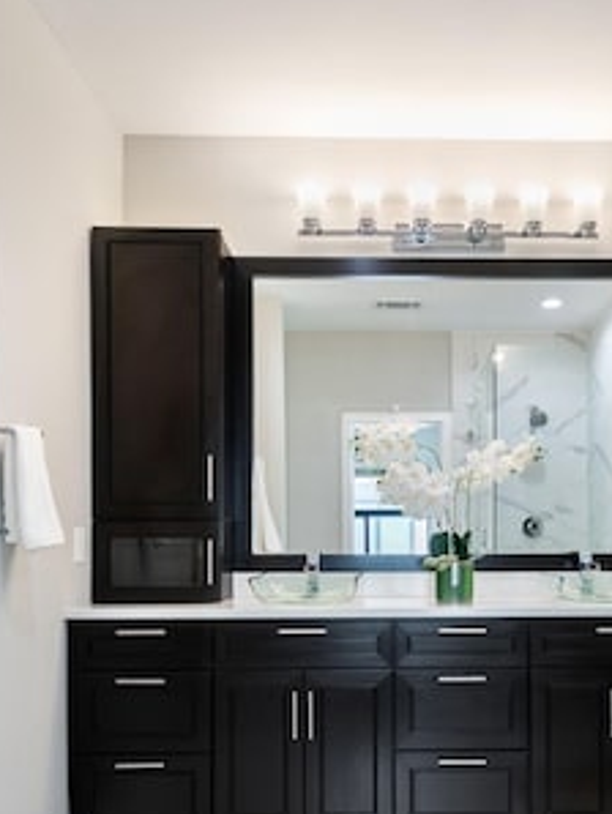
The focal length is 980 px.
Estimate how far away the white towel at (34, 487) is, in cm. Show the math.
Edges: (23, 424), (35, 550)
Real span ≈ 34.6 cm
Apparent span = √((35 - 23)² + (550 - 424)²) = 127 px
Depth = focal length · real span / apparent span = 980 · 34.6 / 127 = 267.0 cm
